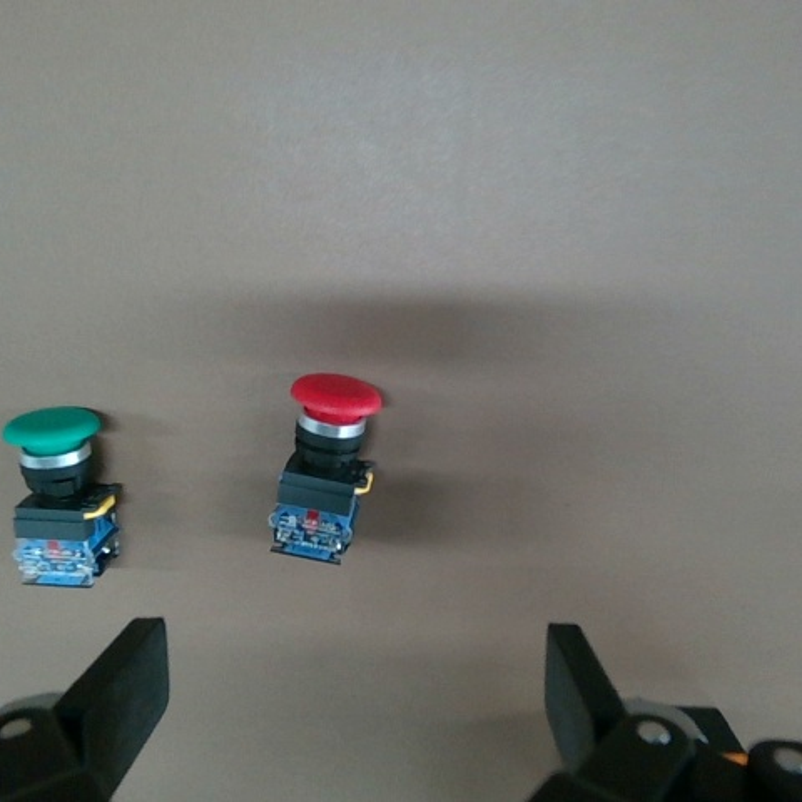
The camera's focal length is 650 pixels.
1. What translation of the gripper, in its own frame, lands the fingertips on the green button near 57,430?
It's 138mm left, 35mm up and 120mm forward.
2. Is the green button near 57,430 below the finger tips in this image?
No.
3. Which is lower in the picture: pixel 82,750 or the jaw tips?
In the picture, pixel 82,750 appears lower than the jaw tips.
